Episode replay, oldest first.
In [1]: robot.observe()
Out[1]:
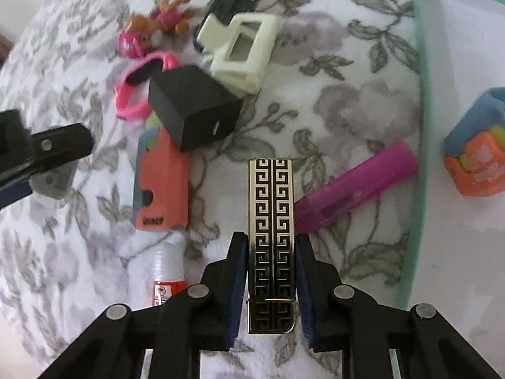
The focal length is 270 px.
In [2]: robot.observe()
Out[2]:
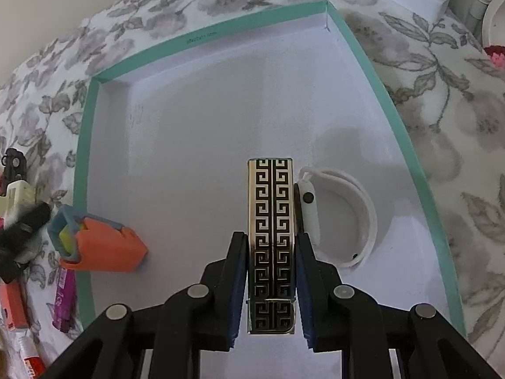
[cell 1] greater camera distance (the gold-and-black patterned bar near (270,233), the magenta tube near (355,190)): The magenta tube
